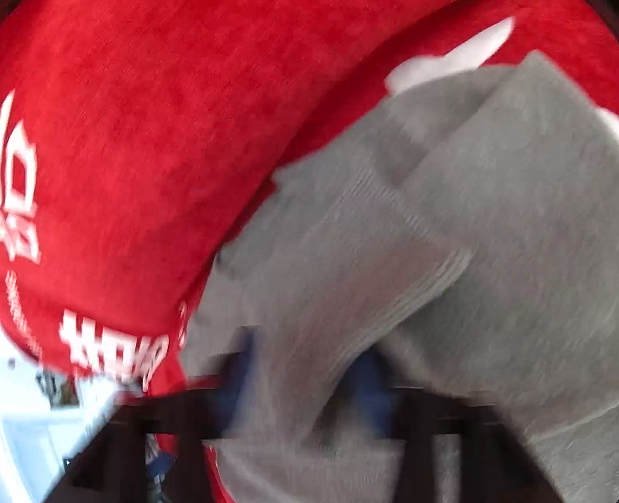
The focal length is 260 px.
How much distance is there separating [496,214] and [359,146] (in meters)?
0.09

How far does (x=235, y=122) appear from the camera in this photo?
0.508 ft

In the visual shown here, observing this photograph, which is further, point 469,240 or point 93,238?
point 93,238

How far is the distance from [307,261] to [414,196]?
79 mm

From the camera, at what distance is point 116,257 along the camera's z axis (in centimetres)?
22.6

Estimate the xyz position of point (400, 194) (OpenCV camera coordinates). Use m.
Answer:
(0.046, -0.029, 0.123)

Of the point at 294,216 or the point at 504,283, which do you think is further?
the point at 294,216

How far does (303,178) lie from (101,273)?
0.27 metres

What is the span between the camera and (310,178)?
0.18m

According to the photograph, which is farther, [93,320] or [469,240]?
[93,320]

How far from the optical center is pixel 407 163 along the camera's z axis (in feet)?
0.41

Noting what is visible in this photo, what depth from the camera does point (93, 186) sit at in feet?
0.52

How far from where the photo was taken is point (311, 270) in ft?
0.53

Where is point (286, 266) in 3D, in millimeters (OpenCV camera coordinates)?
(-17, 10, 182)

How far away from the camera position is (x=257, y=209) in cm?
24.2

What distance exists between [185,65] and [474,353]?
216 mm

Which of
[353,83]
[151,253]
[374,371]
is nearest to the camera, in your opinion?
[374,371]

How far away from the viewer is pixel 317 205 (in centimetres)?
17.0

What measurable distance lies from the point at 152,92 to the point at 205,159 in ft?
0.22

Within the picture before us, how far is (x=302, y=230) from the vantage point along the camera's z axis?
0.581 feet

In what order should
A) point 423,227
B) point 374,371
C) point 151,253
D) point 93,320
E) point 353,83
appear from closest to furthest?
point 374,371, point 423,227, point 353,83, point 151,253, point 93,320

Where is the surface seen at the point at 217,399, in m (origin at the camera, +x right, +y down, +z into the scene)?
(-0.028, 0.046, 0.067)

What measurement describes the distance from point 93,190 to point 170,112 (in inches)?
4.16
